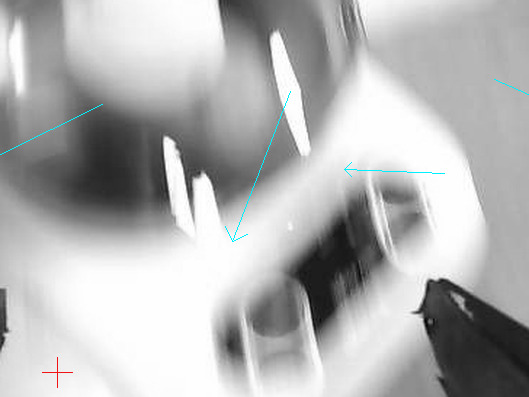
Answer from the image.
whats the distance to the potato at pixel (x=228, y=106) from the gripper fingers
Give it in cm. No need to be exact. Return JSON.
{"value_cm": 12}
